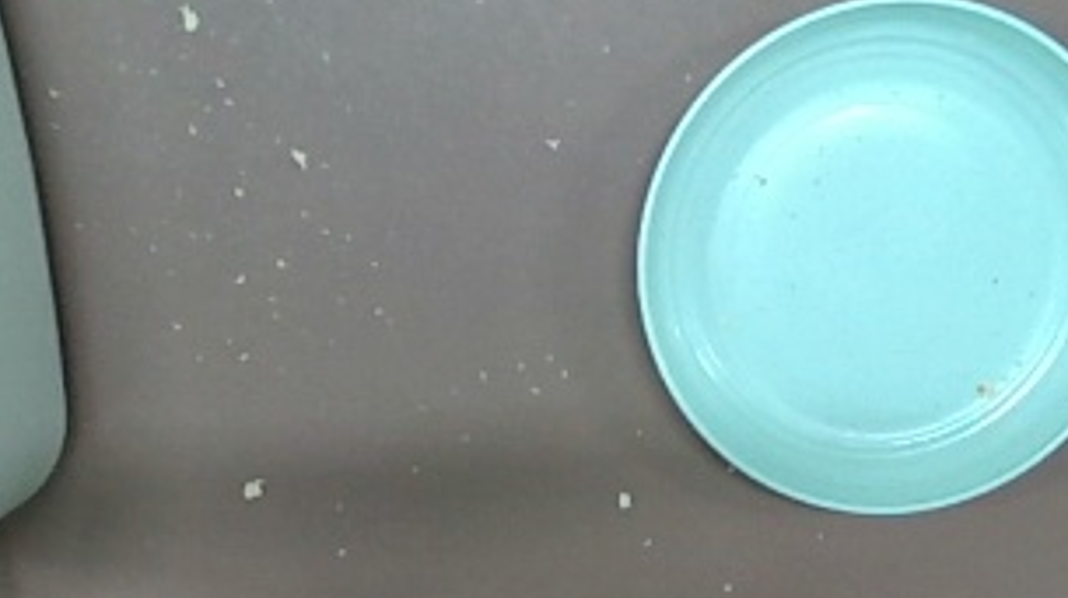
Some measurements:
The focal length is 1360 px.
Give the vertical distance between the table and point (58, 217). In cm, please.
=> 0.0 centimeters
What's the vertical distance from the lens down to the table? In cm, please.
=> 53.8 centimeters
